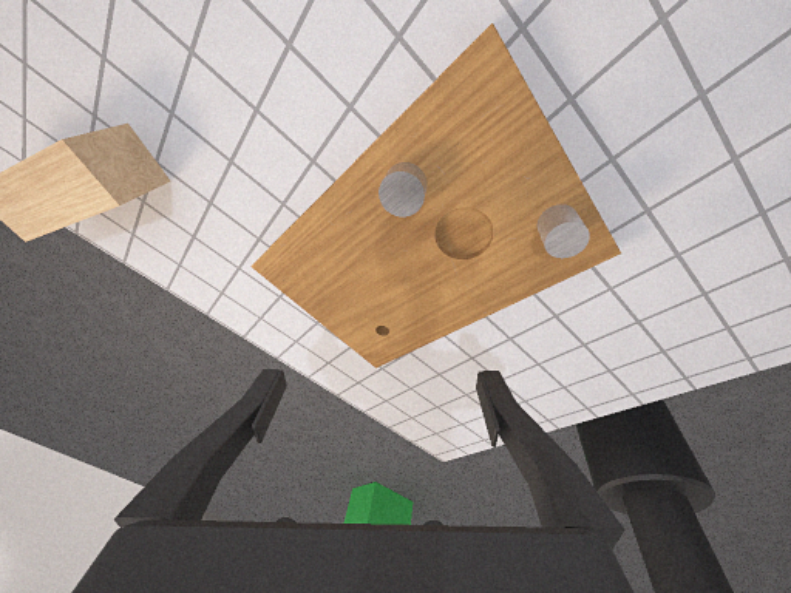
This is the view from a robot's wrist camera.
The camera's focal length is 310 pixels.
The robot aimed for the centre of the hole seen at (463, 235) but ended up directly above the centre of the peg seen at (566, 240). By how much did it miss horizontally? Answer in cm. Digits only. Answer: 4.4
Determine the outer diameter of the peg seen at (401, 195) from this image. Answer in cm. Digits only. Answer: 2.1
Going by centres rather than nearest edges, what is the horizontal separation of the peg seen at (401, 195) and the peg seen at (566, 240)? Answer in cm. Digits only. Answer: 7.5
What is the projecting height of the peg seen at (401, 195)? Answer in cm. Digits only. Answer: 1.3
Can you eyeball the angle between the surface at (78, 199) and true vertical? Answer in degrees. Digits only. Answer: 90
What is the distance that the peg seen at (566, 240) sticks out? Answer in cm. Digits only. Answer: 1.9
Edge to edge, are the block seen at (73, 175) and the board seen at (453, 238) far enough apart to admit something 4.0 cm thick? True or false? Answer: True.
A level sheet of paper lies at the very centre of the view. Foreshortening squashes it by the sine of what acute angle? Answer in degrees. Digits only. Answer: 50
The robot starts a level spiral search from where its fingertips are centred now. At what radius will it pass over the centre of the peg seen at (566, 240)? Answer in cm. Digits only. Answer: 8.8
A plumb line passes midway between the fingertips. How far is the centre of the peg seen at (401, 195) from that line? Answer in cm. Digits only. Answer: 6.1
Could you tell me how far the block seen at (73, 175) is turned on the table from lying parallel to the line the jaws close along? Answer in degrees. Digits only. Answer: 18
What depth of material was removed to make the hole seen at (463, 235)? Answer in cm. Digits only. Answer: 0.5
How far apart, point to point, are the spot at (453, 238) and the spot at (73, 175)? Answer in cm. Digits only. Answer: 18.9
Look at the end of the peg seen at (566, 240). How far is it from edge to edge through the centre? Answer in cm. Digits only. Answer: 1.8
